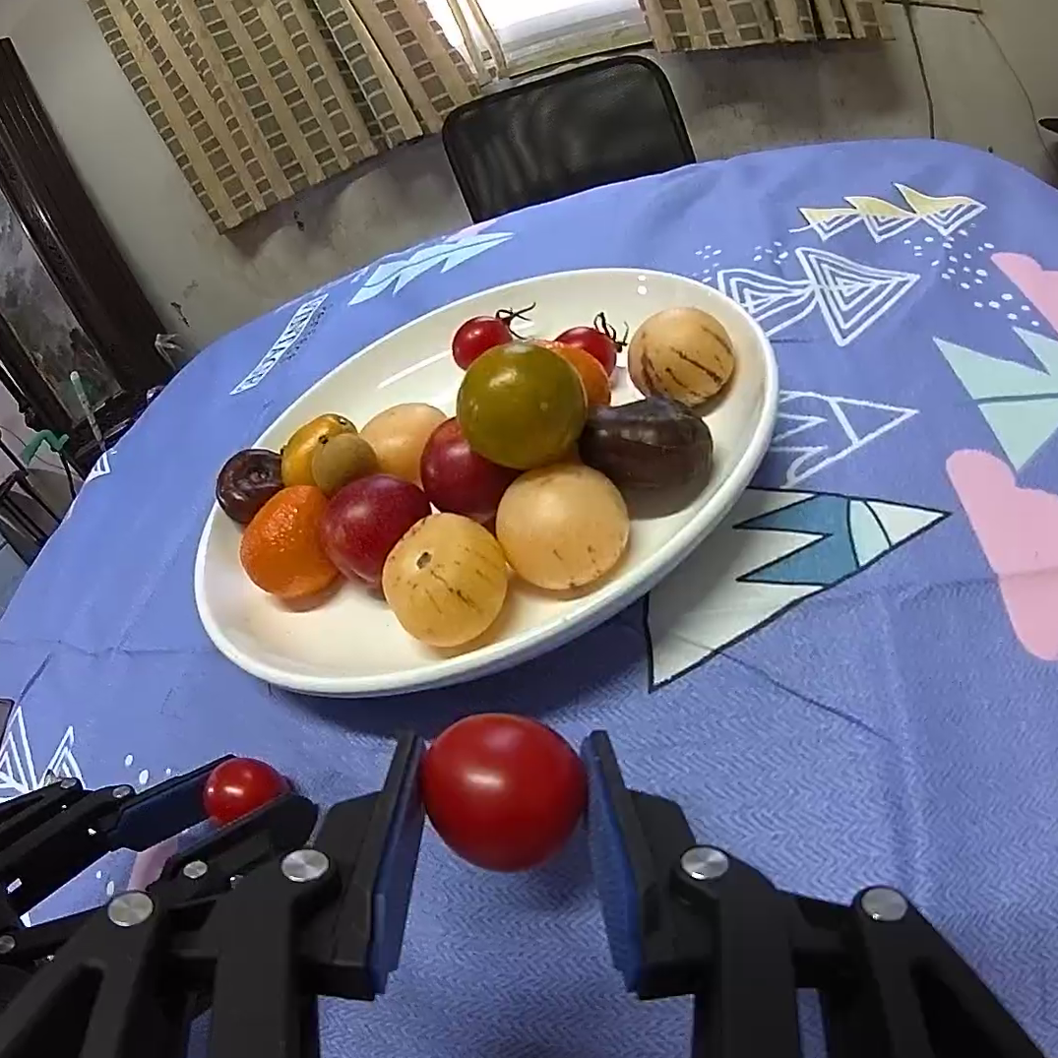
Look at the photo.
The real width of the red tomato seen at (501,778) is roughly 3.1 cm.
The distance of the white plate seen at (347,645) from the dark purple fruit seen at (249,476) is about 11.1 cm.
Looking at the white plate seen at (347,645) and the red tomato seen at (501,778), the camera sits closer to the red tomato.
